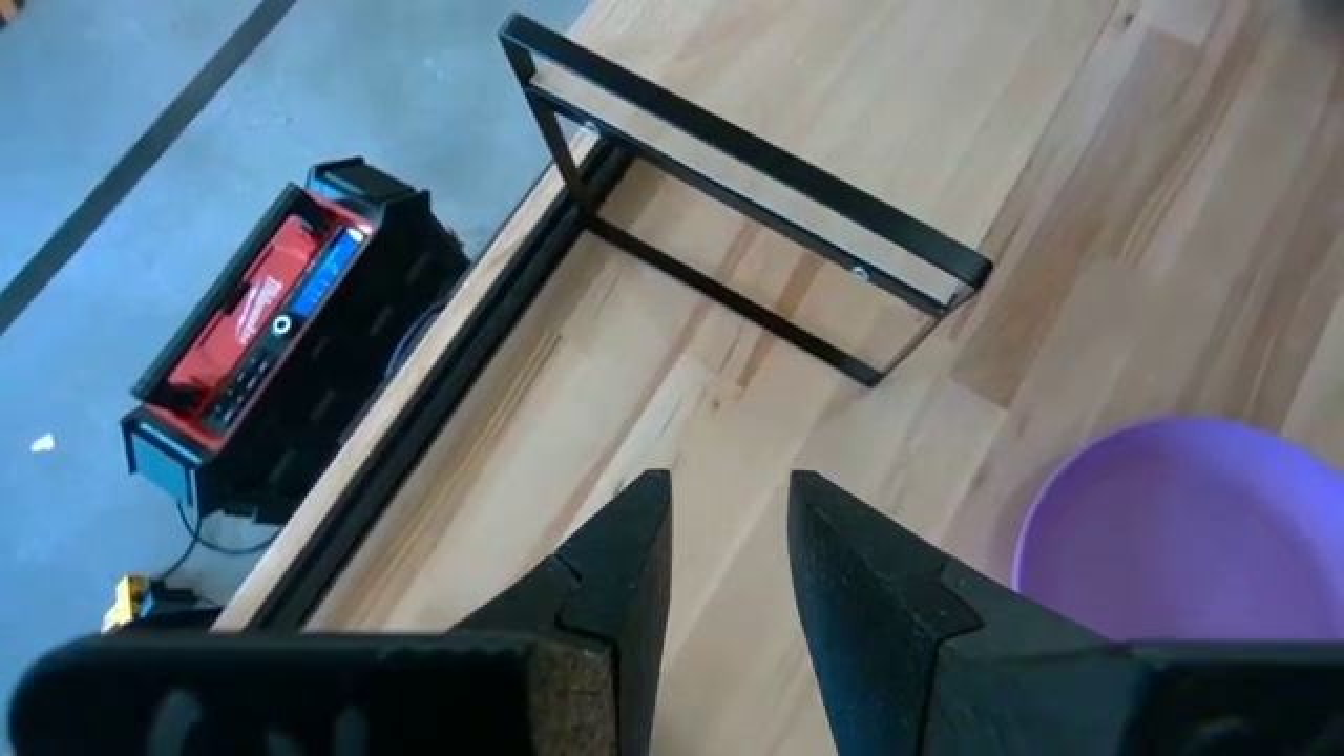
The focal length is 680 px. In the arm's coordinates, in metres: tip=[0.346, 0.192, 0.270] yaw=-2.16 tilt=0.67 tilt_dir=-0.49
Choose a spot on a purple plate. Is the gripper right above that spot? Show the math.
Purple plate: at (1183, 538)
Where the gripper would land: (736, 574)
Offset right in the image ≈ 0.241 m
Offset up in the image ≈ 0.017 m
Image right, in the arm's axes = (cos(yaw), sin(yaw)) = (cos(-2.16), sin(-2.16)) = (-0.556, -0.831)
Image up, in the arm's axes = (-sin(yaw), cos(yaw)) = (0.831, -0.556)
Move = offset right × image right + offset up × image up = 0.241 × (-0.556, -0.831) + 0.017 × (0.831, -0.556) = (-0.120, -0.210) m
Goal = tip + move = (0.346, 0.192) + (-0.120, -0.210) = (0.226, -0.018) m
Length of the move = √((-0.120)² + (-0.210)²) = 0.242 m
Lined up (within 0.02 m)? 0.242 ≥ 0.02, so no
